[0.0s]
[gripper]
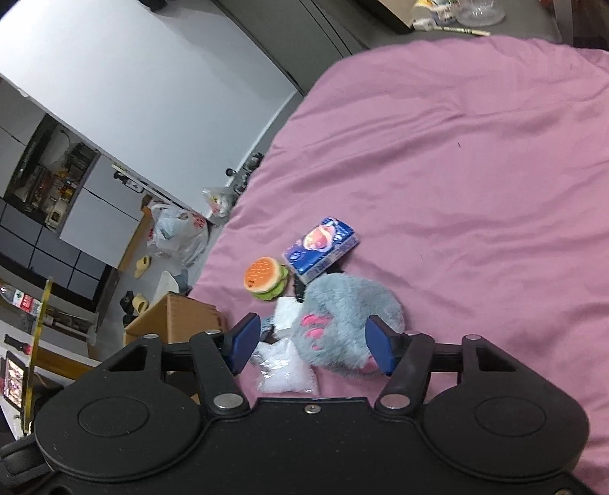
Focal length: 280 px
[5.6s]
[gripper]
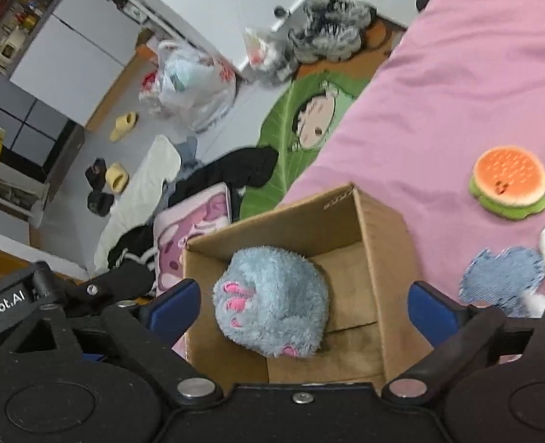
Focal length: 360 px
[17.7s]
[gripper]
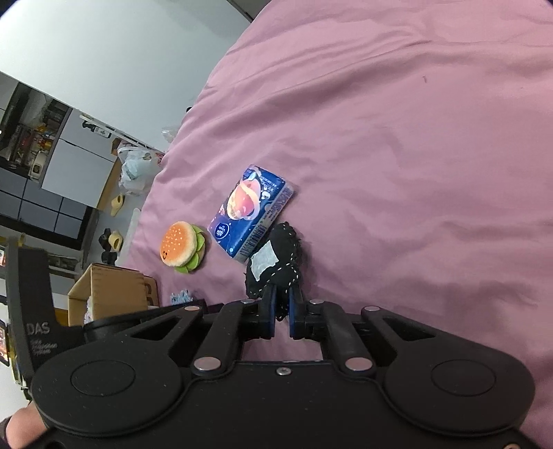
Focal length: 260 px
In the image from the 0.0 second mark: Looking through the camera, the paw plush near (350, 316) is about 20.3 centimeters away.
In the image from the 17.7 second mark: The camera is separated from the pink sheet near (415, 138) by 14.8 centimeters.
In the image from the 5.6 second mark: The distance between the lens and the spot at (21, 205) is 231.6 centimeters.
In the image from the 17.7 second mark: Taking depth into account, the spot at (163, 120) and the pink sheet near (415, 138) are 129.2 centimeters apart.
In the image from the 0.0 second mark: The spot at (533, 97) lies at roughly 21.8 centimeters from the camera.
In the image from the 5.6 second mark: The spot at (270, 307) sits 26.0 centimeters from the camera.
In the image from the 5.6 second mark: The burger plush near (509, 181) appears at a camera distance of 21.3 centimeters.
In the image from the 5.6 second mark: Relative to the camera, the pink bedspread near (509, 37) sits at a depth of 25.3 centimeters.
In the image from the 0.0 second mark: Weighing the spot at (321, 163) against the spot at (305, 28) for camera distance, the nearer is the spot at (321, 163).
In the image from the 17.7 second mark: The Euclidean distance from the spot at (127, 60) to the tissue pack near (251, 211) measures 121.6 centimeters.
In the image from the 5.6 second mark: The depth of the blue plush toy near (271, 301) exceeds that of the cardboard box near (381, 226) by 4.1 centimeters.
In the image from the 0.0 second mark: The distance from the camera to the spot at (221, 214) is 126.9 centimeters.
